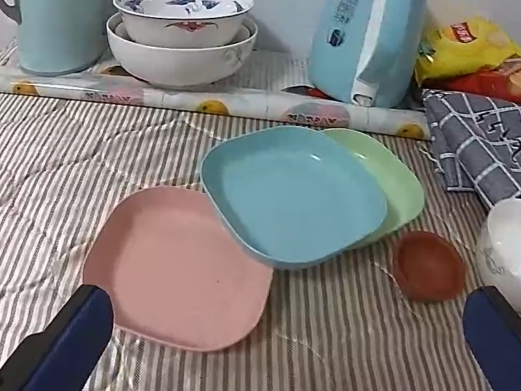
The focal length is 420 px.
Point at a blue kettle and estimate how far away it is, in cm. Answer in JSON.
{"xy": [369, 29], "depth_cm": 47.9}
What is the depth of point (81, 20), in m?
0.474
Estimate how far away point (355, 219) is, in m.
0.348
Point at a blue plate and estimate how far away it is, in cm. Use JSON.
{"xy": [293, 204], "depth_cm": 36.1}
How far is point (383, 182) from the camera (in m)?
0.447
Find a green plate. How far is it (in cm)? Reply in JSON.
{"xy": [396, 180], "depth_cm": 43.8}
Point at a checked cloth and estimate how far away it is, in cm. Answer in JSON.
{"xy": [516, 152], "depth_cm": 48.6}
